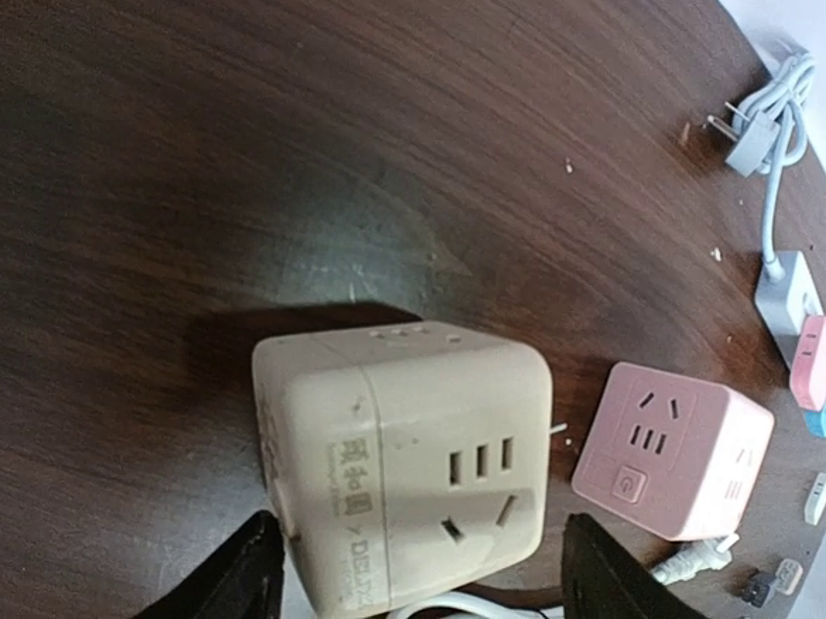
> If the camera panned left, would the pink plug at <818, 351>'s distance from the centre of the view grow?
Yes.
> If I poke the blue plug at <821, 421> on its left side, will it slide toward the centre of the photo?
No.
